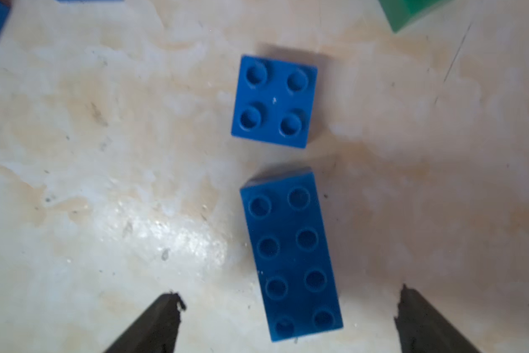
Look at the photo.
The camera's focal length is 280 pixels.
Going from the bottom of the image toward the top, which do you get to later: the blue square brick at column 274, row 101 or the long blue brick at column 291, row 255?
The blue square brick

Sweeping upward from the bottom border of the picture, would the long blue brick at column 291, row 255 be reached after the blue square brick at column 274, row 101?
No

